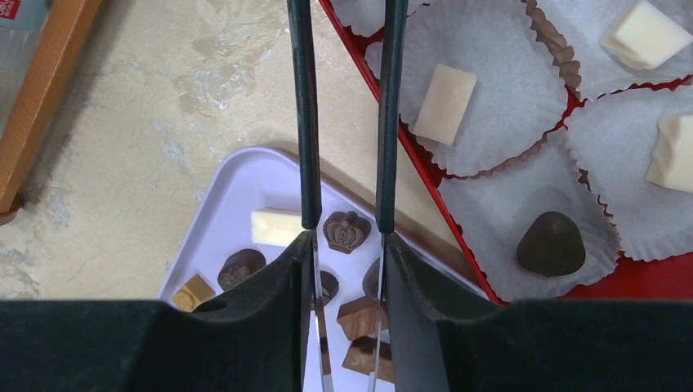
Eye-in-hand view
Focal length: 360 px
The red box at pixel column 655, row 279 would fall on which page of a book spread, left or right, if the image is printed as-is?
right

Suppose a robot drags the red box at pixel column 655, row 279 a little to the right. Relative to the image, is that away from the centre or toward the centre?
away from the centre

